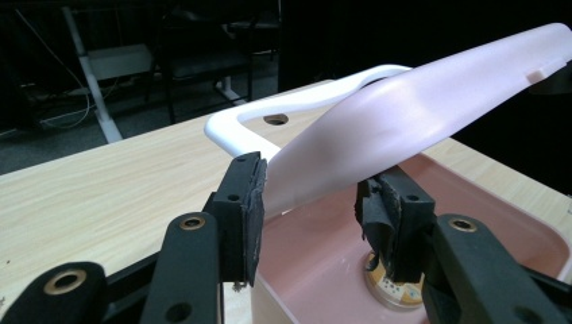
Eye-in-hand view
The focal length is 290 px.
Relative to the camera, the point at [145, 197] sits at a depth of 15.7 in.
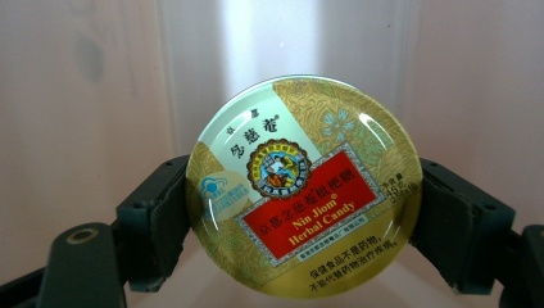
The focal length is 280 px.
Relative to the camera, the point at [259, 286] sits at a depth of 3.0 in.
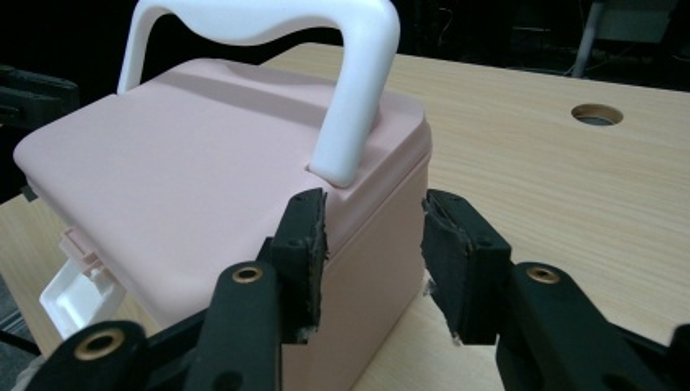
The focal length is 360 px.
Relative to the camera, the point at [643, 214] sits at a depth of 11.3 in.
